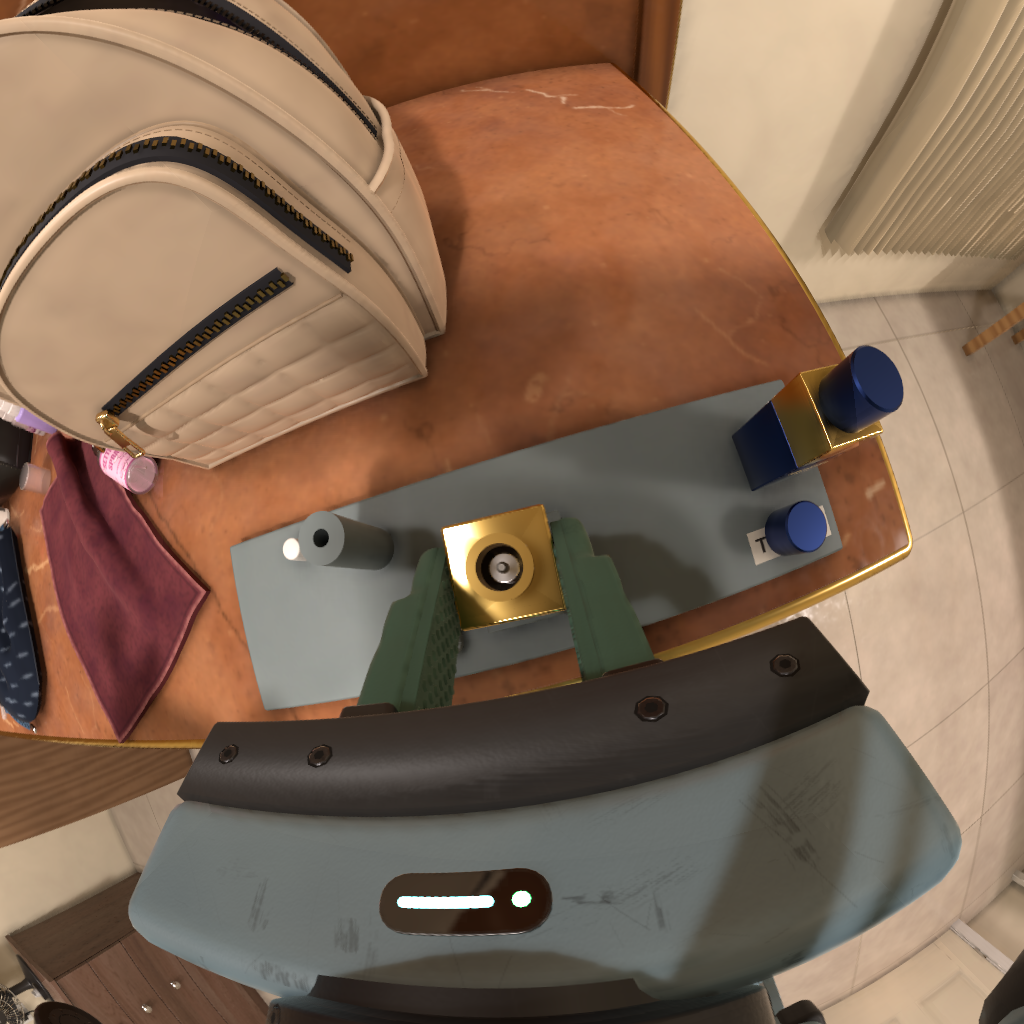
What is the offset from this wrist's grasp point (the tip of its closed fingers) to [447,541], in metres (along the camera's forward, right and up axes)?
(-0.012, -0.018, 0.007)

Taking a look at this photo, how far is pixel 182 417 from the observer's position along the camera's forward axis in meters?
0.184

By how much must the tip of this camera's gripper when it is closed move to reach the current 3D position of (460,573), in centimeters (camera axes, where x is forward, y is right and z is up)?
(-1.4, -1.4, -0.3)

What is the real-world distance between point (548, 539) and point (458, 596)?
0.033 metres

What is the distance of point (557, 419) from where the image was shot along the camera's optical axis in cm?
25.3

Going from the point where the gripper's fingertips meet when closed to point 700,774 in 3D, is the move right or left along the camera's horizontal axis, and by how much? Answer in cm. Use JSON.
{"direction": "right", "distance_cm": 2.4}

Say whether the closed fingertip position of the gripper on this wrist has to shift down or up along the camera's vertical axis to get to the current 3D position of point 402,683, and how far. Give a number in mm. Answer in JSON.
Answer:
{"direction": "down", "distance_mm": 21}

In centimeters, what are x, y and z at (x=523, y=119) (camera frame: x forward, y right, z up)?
(30.5, 1.1, 37.1)

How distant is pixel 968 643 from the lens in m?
0.821

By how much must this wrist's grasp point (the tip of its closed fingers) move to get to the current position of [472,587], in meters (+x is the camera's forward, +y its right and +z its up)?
(-0.021, -0.009, -0.006)

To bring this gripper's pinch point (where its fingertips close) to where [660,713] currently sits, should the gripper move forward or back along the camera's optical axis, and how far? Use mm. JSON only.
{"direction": "back", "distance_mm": 99}

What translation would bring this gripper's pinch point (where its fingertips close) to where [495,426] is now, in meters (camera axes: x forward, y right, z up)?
(0.105, -0.007, 0.066)

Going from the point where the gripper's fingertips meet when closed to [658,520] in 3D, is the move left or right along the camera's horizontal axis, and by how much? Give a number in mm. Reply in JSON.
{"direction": "right", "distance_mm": 80}

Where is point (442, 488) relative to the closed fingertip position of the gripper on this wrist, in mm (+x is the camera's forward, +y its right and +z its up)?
(90, -36, 29)

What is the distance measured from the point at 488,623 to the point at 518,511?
0.118 feet

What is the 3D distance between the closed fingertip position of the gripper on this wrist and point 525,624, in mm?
86

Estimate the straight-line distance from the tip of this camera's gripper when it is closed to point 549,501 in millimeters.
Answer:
88

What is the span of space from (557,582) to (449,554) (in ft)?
0.115

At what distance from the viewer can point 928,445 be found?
934 mm

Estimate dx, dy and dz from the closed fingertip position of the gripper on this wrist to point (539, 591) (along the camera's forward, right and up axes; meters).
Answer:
(-0.018, 0.011, -0.008)
